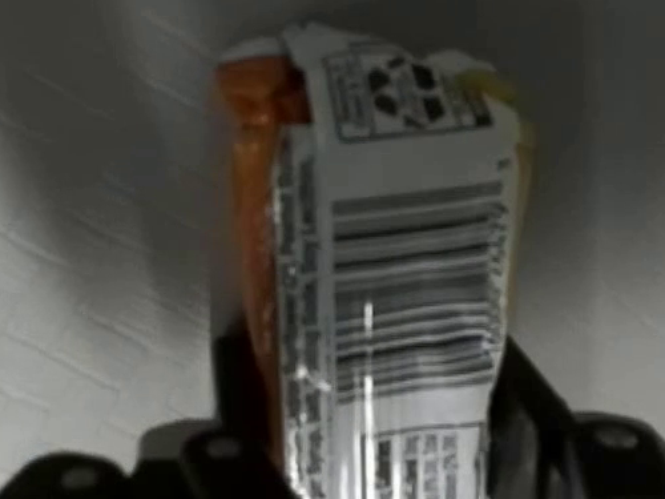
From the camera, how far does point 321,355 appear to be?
0.142 meters

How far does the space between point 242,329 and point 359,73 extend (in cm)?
5.3

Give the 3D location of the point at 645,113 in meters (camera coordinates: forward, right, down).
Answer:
(0.177, 0.052, -0.023)

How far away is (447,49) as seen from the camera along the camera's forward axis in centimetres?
15.8

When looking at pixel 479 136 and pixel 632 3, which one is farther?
pixel 632 3

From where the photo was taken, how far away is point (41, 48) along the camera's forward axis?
0.140 metres

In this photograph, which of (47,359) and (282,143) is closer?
(282,143)

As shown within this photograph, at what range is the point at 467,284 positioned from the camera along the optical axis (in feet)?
0.467

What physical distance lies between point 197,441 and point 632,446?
55mm

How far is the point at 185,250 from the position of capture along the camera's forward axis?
16.0 cm

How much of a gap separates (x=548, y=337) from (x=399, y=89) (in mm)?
72

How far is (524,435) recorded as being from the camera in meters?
0.146

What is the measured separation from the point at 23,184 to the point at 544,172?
0.089m

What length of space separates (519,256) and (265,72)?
0.064m

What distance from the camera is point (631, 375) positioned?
0.199 metres

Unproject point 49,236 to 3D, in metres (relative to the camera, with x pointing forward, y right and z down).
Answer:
(0.151, -0.045, -0.002)

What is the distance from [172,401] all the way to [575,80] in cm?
8.7

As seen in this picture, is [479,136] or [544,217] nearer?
[479,136]

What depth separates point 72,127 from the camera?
14.6 cm

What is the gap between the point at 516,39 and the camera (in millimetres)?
164

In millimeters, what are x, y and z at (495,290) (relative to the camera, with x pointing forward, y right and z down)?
(144, 23, 6)
